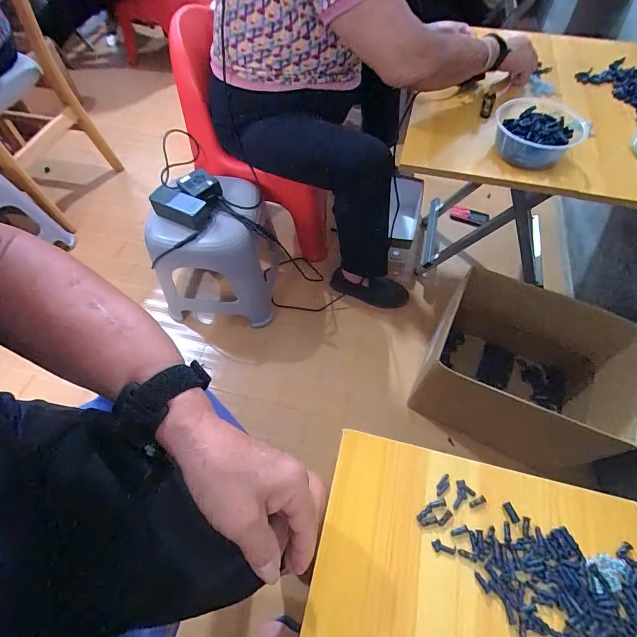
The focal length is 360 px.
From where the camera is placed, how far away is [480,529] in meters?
0.343

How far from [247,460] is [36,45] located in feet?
5.358

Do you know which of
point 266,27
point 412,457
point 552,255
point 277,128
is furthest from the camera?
point 552,255

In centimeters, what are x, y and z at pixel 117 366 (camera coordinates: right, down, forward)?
(-14.6, 3.5, 26.1)

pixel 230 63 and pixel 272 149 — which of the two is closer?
pixel 230 63

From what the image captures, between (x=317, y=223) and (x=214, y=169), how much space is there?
1.126 ft

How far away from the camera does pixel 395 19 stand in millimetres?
609

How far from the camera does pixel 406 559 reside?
1.094 ft

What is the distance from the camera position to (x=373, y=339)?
1016mm

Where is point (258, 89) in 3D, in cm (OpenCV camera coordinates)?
(-14.0, -53.1, 83.6)

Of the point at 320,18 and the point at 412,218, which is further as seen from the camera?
the point at 412,218

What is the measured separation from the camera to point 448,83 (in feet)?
2.346

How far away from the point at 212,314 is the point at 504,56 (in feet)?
2.962

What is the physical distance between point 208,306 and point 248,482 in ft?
2.682

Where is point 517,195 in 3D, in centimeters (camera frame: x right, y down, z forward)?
(44.4, -27.4, 80.3)

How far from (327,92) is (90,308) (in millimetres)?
838

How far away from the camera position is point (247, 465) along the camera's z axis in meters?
0.255

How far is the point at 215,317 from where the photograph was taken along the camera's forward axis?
3.399ft

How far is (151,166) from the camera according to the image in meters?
1.534

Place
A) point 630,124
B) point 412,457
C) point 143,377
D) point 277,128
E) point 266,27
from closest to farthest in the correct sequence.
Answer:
point 143,377 → point 412,457 → point 630,124 → point 266,27 → point 277,128

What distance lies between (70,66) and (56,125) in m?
0.842

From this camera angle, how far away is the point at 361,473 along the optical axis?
374mm

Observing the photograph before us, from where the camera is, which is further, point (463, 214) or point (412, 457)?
point (463, 214)
